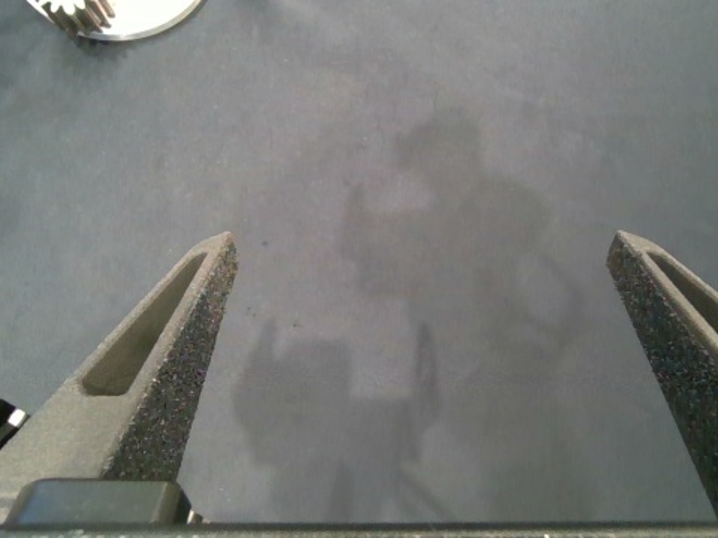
Q1. From this vantage point, how far off is point (117, 390), in mm? Number only.
A1. 84

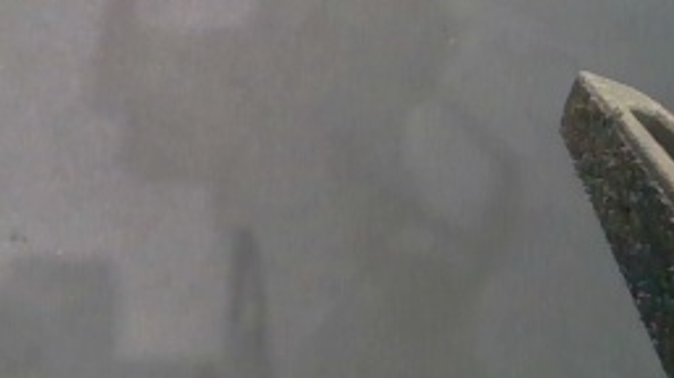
Q2. From this vantage point, how far off is point (284, 208), in mm? Number only.
A2. 338

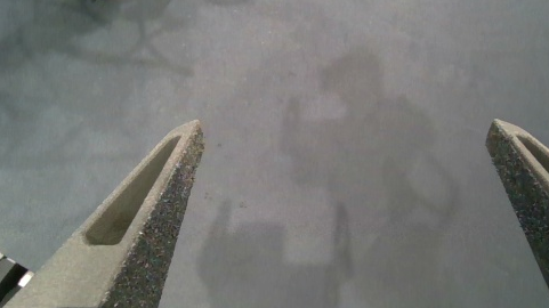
Q3. From this vantage point, how far off is point (398, 241), in mm? Number only.
A3. 333

